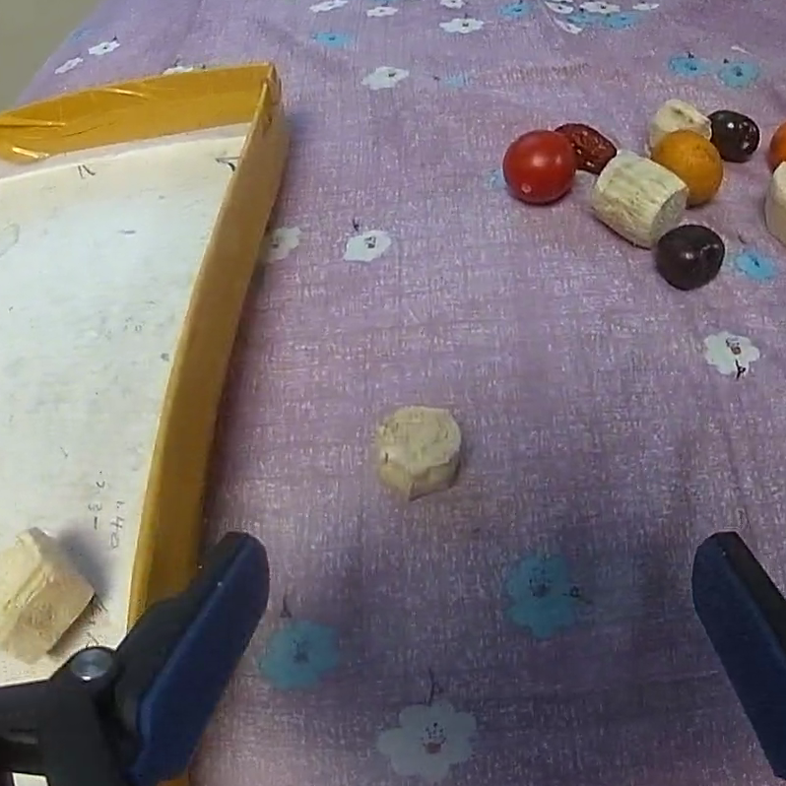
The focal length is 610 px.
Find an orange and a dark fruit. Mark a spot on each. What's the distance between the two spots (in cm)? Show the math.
Orange: pixel (682, 154), depth ≈ 22.1 cm
Dark fruit: pixel (687, 251), depth ≈ 20.5 cm
Offset in the image plane ≈ 4.4 cm
Depth offset = 22.1 - 20.5 = 1.6 cm
Total distance = √(offset in the image plane² + depth offset²) = √(4.4² + 1.6²) = 4.7 cm
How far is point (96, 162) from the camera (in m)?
0.267
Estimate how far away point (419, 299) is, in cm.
21.6
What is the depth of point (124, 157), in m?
0.268
